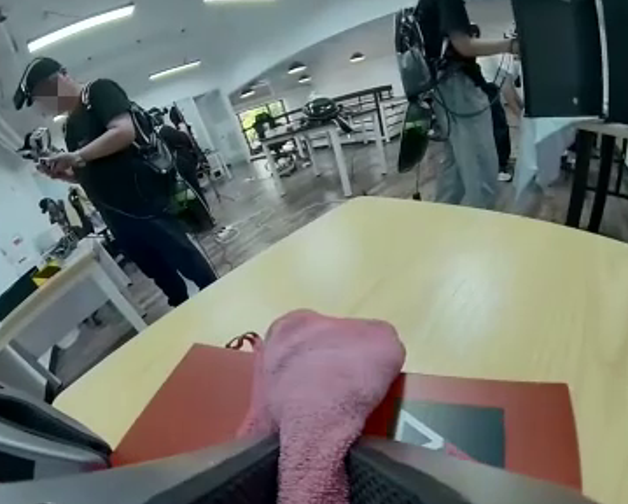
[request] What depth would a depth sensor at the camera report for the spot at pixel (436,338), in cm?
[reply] 17.9 cm
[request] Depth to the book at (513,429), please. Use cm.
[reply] 8.0 cm
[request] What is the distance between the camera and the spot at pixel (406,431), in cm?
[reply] 9.6 cm
